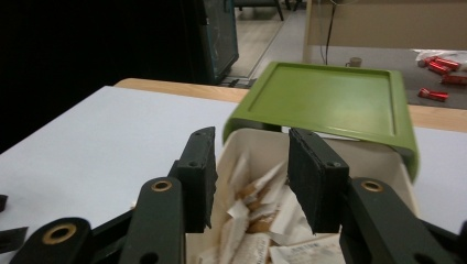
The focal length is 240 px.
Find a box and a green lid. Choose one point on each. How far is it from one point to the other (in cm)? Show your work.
Box: pixel (375, 162), depth ~ 19.0 cm
Green lid: pixel (339, 101), depth ~ 21.7 cm
Difference across the image ~ 5.4 cm
Depth difference = 21.7 - 19.0 = 2.7 cm
Distance = sqrt(difference across the image**2 + depth difference**2) = sqrt(5.4**2 + 2.7**2) = 6.0 cm
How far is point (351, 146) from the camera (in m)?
0.191
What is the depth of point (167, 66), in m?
1.521
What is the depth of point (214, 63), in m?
1.772
